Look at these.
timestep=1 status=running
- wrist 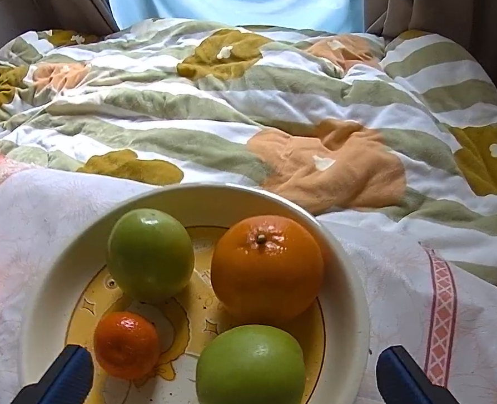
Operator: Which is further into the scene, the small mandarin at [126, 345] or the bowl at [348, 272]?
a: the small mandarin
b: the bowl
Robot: b
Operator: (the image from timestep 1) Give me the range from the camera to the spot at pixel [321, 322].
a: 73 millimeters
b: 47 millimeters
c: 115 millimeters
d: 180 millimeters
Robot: d
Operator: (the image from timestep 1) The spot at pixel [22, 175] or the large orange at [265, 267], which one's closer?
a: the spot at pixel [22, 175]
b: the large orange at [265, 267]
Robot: b
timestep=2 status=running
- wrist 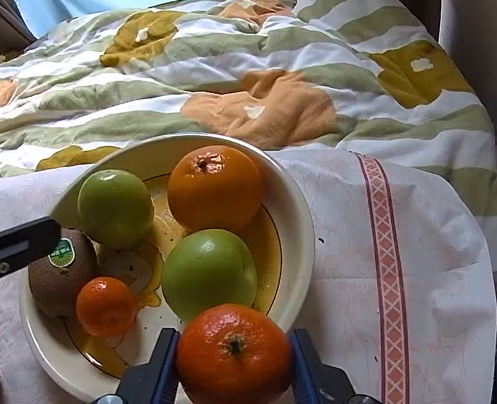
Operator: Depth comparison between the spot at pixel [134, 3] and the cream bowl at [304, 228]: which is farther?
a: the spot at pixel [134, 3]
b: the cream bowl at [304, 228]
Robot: a
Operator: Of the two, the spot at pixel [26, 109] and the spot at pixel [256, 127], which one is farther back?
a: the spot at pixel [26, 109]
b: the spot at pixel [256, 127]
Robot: a
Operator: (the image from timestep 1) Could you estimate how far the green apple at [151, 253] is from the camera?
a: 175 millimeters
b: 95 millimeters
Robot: a
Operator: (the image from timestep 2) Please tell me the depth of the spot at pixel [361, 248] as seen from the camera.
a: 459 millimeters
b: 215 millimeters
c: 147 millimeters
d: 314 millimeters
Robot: b
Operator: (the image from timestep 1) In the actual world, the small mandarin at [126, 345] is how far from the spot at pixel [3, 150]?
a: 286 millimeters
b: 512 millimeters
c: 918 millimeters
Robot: c
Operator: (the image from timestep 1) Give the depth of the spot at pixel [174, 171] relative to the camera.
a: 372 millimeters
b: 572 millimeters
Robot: b
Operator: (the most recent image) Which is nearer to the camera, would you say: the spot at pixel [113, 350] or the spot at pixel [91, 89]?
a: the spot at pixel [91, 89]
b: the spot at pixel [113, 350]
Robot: b
